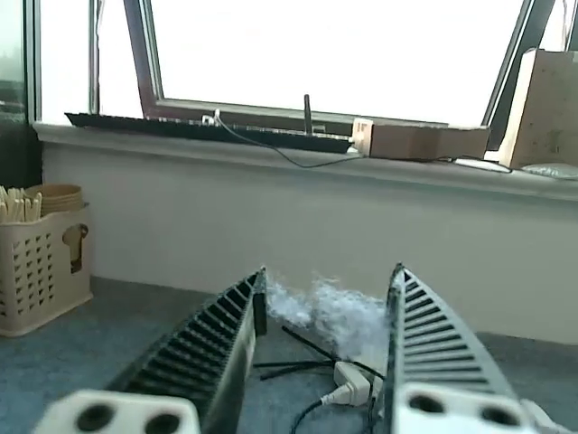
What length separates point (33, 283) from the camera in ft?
1.950

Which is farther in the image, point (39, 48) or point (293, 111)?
point (293, 111)

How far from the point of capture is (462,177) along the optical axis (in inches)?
23.83

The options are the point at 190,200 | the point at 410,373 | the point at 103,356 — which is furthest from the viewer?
the point at 190,200

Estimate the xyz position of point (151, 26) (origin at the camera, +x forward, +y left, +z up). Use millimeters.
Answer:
(841, 283, 389)

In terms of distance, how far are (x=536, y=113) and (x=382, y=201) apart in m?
0.278

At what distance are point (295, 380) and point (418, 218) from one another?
30.0 centimetres

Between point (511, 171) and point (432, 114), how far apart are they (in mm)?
277

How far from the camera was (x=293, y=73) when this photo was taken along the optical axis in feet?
2.855

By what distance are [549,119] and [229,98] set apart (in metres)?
0.609

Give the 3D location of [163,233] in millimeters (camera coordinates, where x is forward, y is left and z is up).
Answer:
(717, 221, -31)

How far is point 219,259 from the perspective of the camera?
70.5 centimetres

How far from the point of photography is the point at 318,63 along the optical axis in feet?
2.811

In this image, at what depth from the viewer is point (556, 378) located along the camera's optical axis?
0.611m

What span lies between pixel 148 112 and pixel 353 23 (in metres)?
0.467

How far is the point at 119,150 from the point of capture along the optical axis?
27.65 inches

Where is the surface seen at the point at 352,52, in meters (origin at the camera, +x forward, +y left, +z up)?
(0.841, -0.131, 0.335)

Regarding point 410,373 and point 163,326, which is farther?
point 163,326

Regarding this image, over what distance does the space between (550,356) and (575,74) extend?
1.450 ft

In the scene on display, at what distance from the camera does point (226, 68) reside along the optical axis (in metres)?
0.884

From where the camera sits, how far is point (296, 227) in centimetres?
66.9

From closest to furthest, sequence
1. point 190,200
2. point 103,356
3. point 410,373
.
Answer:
point 410,373 < point 103,356 < point 190,200
